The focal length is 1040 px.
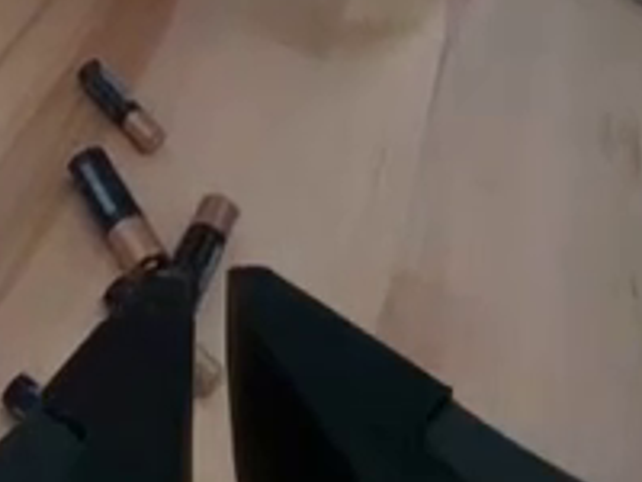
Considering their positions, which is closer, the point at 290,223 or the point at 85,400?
the point at 85,400

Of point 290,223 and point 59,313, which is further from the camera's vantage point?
point 290,223

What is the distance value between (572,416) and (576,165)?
0.436ft

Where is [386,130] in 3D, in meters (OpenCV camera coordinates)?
(0.024, -0.045, 0.427)

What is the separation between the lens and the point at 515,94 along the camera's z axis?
47.8 centimetres

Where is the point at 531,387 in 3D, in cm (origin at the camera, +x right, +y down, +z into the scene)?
(6.5, 4.6, 36.1)

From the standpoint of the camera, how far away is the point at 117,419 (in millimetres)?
72

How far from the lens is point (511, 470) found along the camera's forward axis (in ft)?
0.229

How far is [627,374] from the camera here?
38.3cm

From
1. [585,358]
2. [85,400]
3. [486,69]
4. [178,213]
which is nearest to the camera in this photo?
[85,400]

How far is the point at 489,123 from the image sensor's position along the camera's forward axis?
1.494 feet

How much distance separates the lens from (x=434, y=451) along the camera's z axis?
7.1 centimetres

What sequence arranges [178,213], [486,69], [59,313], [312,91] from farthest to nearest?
1. [486,69]
2. [312,91]
3. [178,213]
4. [59,313]

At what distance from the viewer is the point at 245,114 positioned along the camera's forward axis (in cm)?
40.4

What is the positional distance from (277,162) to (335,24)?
0.346 feet

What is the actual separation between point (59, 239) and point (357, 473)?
0.895 feet

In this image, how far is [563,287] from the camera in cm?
40.1

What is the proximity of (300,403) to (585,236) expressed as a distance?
361 mm

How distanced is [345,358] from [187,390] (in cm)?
1.3

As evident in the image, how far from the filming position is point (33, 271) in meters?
0.315

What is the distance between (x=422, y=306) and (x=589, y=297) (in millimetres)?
69

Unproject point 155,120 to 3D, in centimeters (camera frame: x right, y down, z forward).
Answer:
(-6.1, -4.4, 38.1)
